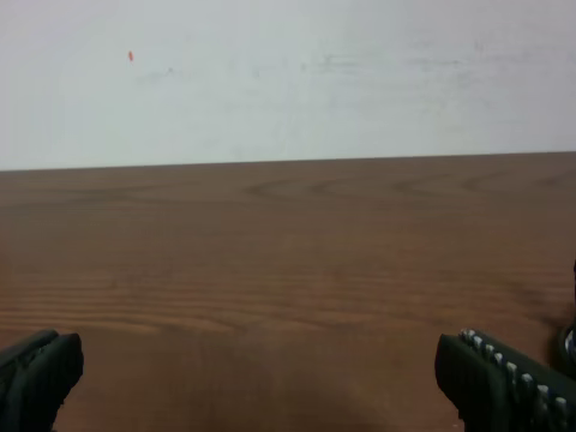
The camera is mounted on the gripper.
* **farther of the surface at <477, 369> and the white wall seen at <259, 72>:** the white wall seen at <259, 72>
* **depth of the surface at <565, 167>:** 0.59 metres
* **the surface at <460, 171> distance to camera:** 0.58 metres
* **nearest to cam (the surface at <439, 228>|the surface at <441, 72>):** the surface at <439, 228>
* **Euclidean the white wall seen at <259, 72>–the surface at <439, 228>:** 0.32 metres
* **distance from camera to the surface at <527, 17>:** 0.54 metres
